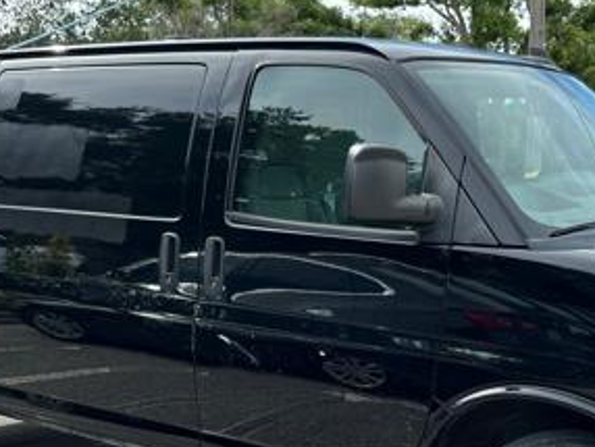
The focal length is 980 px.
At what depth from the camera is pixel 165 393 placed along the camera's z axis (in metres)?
4.07

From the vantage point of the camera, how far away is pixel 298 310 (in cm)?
357

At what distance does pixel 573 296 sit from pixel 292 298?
1075mm

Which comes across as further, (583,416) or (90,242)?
(90,242)

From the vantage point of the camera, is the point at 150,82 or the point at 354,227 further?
the point at 150,82

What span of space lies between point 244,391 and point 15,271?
144 cm

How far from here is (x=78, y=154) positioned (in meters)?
4.43

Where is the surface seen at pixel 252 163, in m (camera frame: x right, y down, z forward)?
(-0.17, -0.23, 3.83)

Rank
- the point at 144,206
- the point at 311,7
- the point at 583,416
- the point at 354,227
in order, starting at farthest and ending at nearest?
1. the point at 311,7
2. the point at 144,206
3. the point at 354,227
4. the point at 583,416

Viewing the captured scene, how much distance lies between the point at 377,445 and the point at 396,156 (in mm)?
1026

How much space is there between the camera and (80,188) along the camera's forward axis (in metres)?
4.38

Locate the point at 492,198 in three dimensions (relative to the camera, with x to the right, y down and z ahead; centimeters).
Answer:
(64, -8, 323)

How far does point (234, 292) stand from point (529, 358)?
4.04 feet

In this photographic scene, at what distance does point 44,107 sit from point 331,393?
2.05 meters

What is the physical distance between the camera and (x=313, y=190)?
3.64 m

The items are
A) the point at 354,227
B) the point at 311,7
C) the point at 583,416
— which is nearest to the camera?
the point at 583,416

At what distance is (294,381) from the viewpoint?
3.60m

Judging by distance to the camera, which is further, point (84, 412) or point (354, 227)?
point (84, 412)

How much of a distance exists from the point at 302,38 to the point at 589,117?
3.96 feet

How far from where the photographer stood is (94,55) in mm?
4595

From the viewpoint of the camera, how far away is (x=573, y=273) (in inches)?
117

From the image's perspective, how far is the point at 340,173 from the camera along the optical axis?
3.57 metres

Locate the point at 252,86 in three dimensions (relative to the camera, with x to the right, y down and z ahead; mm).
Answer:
(-169, -527, 3910)
